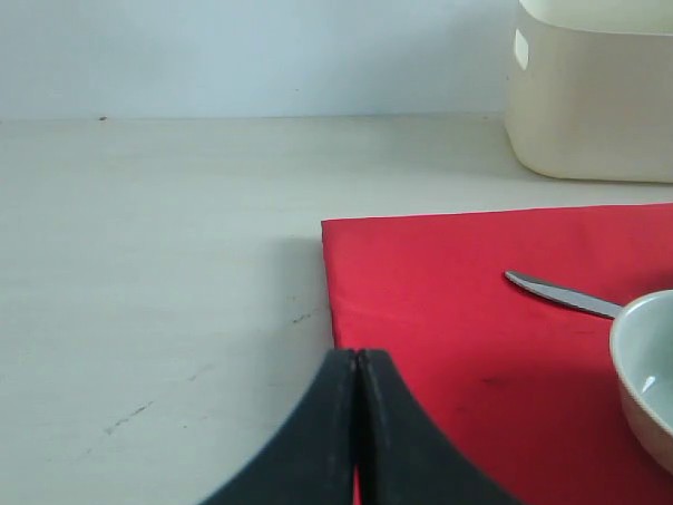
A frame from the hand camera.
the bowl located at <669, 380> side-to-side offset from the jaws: right: 17.4 cm
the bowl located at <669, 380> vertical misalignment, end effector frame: down: 10.9 cm
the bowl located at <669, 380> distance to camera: 30.9 cm
